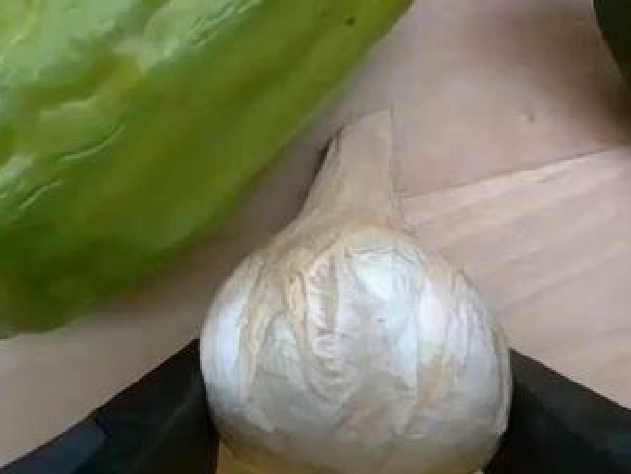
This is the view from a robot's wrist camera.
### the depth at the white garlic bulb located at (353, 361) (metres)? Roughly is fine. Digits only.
0.09

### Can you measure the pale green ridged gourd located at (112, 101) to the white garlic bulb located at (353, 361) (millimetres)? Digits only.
46

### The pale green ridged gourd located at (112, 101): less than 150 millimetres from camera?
Yes

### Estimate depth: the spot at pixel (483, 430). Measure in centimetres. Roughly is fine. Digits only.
8

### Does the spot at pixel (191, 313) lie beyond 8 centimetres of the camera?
Yes

